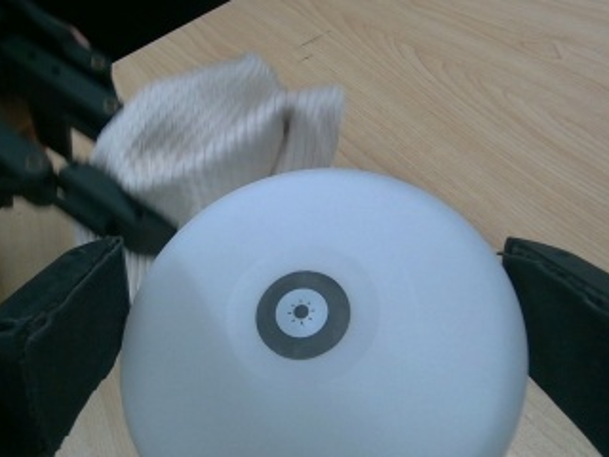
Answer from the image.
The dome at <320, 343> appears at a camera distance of seventy-nine millimetres.
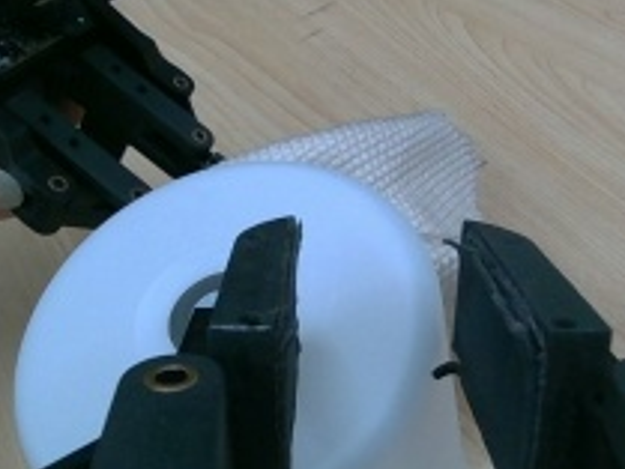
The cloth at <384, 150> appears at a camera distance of two hundred millimetres.
